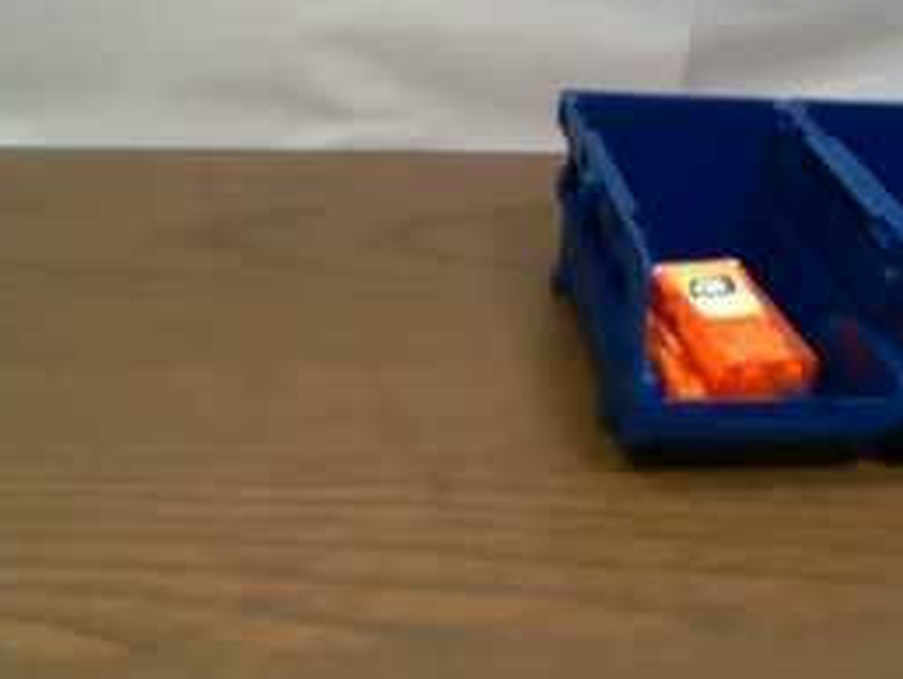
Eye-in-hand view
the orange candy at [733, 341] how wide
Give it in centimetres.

4.8 centimetres

